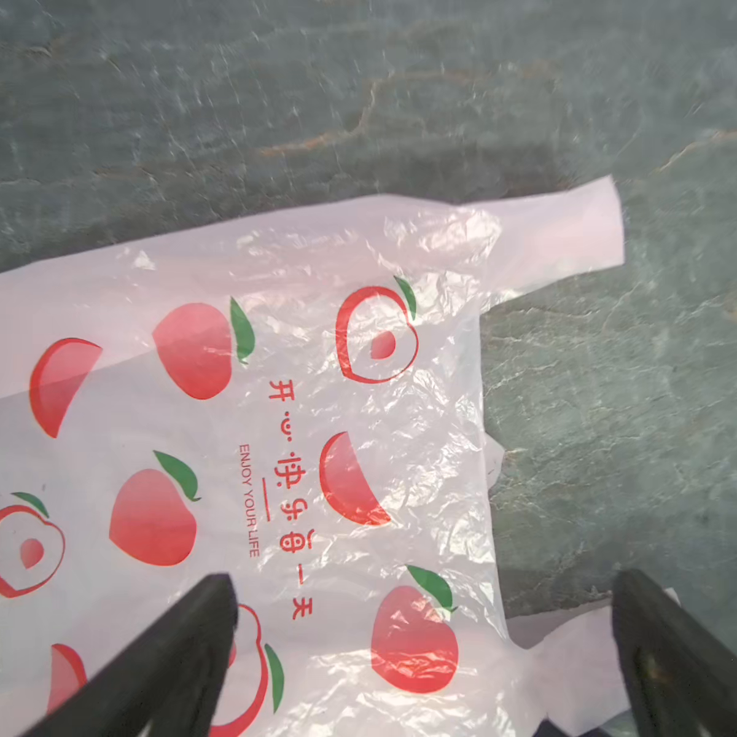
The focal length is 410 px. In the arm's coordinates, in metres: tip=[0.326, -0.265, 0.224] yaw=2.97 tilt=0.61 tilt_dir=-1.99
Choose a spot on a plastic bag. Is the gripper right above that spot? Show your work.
Plastic bag: at (285, 454)
Where the gripper would land: (357, 479)
Error right in the image ~ -0.048 m
Error up in the image ~ 0.019 m
Image right, in the arm's axes = (cos(yaw), sin(yaw)) = (cos(2.97), sin(2.97)) = (-0.985, 0.171)
Image up, in the arm's axes = (-sin(yaw), cos(yaw)) = (-0.171, -0.985)
Move = error right * image right + error up * image up = -0.048 * (-0.985, 0.171) + 0.019 * (-0.171, -0.985) = (0.044, -0.027) m
New position = tip + move = (0.326, -0.265) + (0.044, -0.027) = (0.370, -0.292) m
Length of the move = sqrt(0.044**2 + (-0.027)**2) = 0.052 m
Lined up (within 0.02 m)? 0.052 >= 0.02, so no
